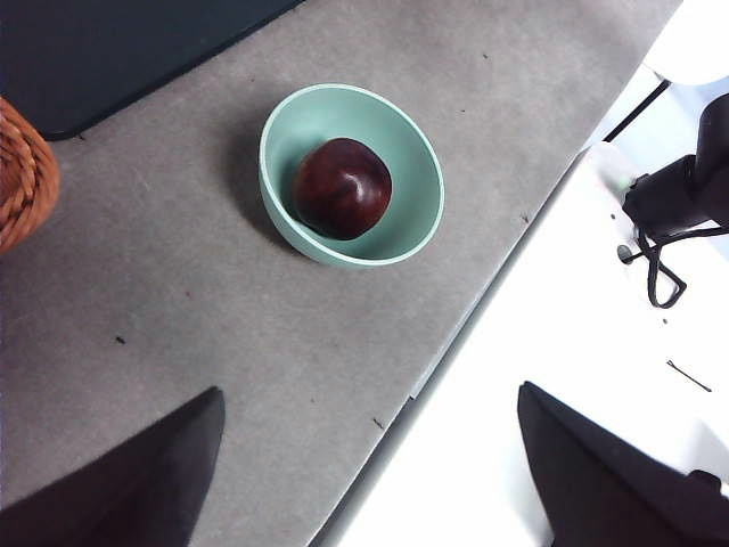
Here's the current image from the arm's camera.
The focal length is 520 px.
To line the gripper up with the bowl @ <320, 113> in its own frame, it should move 3.5 cm left and 5.1 cm up.
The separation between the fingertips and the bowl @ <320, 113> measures 25.6 cm.
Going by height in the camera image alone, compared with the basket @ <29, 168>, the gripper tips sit lower.
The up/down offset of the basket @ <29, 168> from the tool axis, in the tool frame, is 3.5 cm up.
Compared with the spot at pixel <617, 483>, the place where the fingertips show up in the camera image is higher.
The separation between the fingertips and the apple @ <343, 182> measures 20.0 cm.
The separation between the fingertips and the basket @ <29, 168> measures 20.1 cm.
